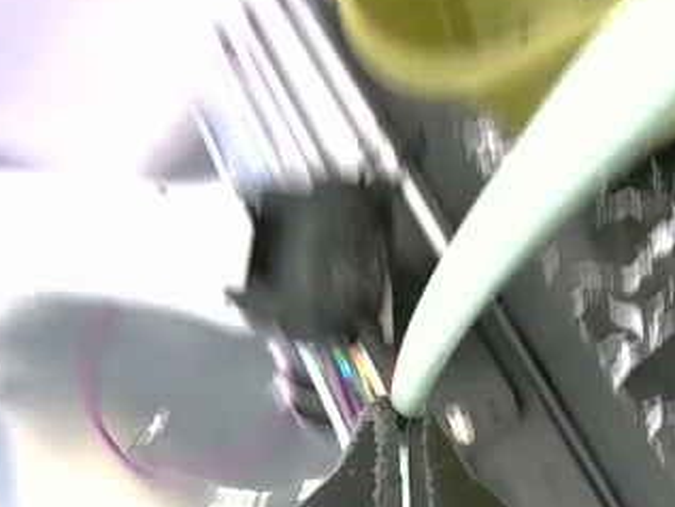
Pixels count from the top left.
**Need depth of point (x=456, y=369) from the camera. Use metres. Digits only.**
0.488

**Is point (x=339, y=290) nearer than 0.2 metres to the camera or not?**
No.

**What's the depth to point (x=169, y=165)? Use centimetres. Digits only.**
69.8

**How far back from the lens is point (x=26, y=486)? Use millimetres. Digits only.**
696

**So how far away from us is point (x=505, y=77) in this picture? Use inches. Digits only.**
13.2

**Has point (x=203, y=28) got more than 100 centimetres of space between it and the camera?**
No.

